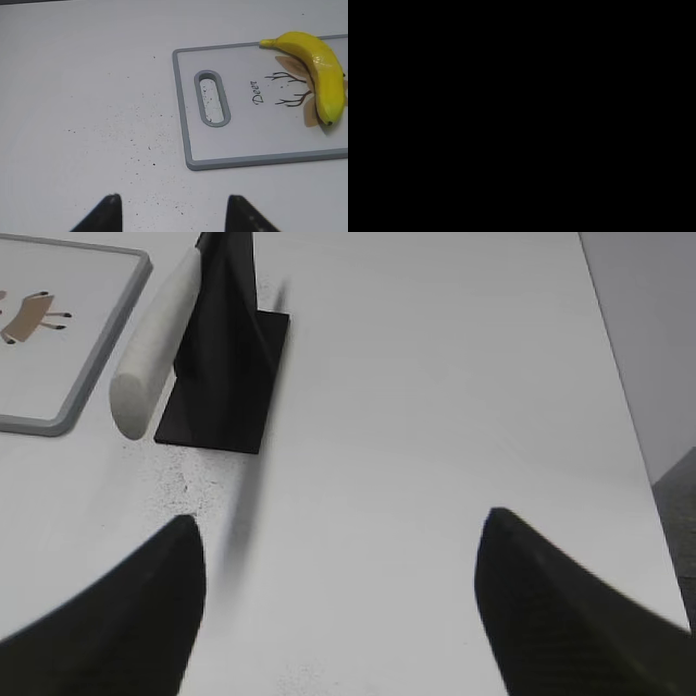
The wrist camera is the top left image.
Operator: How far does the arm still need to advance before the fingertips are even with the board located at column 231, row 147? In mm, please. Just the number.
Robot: 267
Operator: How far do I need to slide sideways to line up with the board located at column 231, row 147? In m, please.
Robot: 0.075 right
